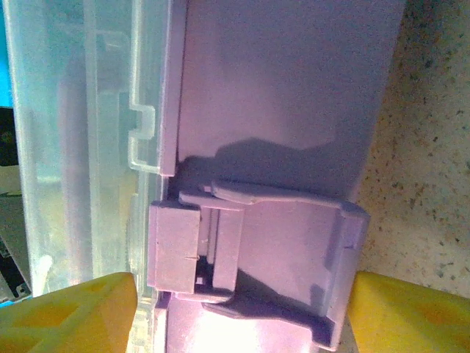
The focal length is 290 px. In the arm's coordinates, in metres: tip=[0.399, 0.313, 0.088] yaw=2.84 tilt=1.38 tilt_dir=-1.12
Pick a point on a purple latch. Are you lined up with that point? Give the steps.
Purple latch: pixel (294, 250)
Spot straight below the gripper: (240, 286)
Error right in the picture ≈ 0.013 m
Error up in the picture ≈ 0.010 m
Picture right, in the arm's axes = (cos(yaw), sin(yaw)) = (cos(2.84), sin(2.84)) = (-0.955, 0.297)
Picture up, in the arm's axes = (-sin(yaw), cos(yaw)) = (-0.297, -0.955)
Move = error right × picture right + error up × picture up = 0.013 × (-0.955, 0.297) + 0.010 × (-0.297, -0.955) = (-0.015, -0.006) m
New position = tip + move = (0.399, 0.313) + (-0.015, -0.006) = (0.384, 0.307) m
Distance to move = √((-0.015)² + (-0.006)²) = 0.016 m
Lined up (within 0.02 m)? 0.016 < 0.02, so yes
